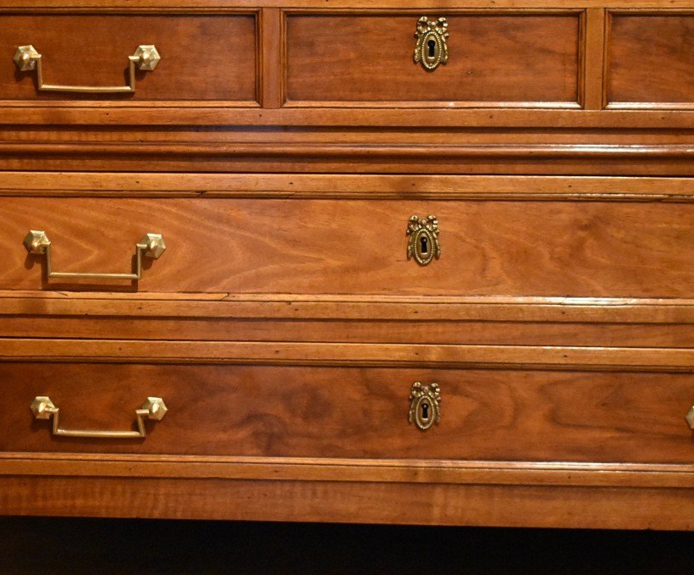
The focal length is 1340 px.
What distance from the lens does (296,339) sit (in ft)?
6.38

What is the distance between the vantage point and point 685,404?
1969 mm

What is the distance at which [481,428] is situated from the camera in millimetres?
1985

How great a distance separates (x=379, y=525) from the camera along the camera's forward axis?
263 centimetres

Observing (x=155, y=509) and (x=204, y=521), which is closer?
(x=155, y=509)

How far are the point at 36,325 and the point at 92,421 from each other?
0.17 meters

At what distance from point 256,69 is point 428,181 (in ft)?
0.94

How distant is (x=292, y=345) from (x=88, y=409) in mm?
323

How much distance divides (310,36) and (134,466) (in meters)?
0.69

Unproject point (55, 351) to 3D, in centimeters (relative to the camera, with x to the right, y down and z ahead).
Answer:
(-43, 9, 195)

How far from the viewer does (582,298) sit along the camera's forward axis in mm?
1926

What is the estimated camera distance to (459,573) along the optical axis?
2.44 metres

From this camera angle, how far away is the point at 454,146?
6.11ft

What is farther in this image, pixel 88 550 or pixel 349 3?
pixel 88 550

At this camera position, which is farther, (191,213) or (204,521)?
(204,521)

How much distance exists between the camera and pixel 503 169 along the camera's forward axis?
6.16ft

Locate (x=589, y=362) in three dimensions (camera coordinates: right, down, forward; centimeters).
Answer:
(35, 11, 195)

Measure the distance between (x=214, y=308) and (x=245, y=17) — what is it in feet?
1.37

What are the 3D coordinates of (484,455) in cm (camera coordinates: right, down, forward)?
(20, 25, 200)

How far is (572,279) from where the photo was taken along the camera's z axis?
192 cm

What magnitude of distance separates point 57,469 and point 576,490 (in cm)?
78
